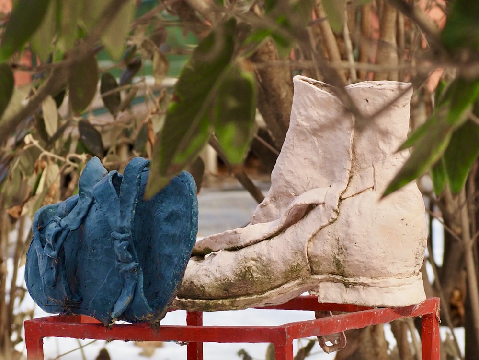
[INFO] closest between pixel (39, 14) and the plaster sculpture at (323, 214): pixel (39, 14)
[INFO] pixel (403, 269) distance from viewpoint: 120 centimetres
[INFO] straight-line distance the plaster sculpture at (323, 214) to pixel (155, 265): 21 centimetres
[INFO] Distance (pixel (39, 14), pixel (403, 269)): 65 centimetres
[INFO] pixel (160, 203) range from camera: 117 centimetres
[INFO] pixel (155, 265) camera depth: 116 centimetres
